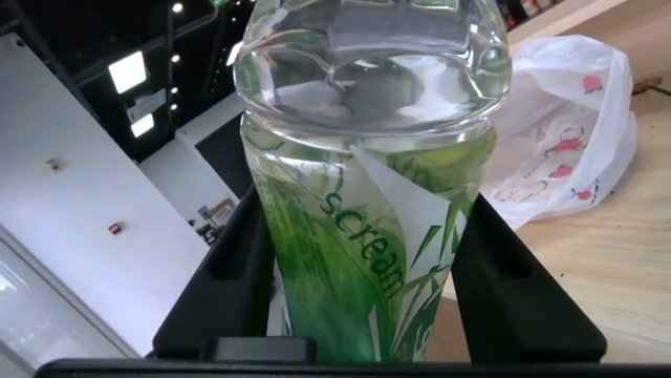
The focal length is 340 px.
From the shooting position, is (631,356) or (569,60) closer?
(631,356)

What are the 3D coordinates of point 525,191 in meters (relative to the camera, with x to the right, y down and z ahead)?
(0.324, 0.006, 0.575)

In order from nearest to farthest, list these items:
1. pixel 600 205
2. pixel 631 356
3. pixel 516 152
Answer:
1. pixel 631 356
2. pixel 600 205
3. pixel 516 152

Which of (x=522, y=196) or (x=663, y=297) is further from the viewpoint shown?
(x=522, y=196)

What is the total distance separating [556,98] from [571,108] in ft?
0.126

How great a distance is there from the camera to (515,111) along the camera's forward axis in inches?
26.04

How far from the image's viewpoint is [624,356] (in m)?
0.297

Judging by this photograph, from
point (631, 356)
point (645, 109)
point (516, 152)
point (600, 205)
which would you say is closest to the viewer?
point (631, 356)

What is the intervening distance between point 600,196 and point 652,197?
1.91 inches

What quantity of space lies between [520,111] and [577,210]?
28.3 cm

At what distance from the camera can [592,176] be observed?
16.78 inches

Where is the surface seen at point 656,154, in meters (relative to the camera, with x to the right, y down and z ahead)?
(0.425, -0.043, 0.447)

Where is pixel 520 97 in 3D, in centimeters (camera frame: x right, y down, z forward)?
(34.3, -16.7, 62.6)

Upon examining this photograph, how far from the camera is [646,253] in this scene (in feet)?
1.162

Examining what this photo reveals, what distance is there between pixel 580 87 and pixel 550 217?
0.708 feet

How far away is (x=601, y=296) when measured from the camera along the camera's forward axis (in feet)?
1.146

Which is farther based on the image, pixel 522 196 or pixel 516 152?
pixel 516 152

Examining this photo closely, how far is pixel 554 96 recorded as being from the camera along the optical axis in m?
0.603

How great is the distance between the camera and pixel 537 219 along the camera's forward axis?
1.648 feet

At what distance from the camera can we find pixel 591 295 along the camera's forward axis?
35.7 centimetres

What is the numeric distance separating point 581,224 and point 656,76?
0.354 metres

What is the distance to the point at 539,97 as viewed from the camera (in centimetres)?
62.0

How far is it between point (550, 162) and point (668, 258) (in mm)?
290
